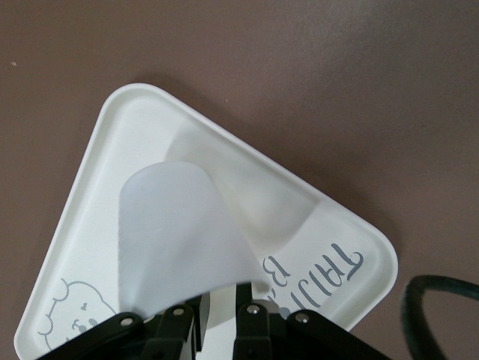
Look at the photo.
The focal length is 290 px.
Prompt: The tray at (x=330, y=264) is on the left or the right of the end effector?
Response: Right.

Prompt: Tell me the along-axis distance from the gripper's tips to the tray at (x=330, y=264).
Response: 1.2 inches.

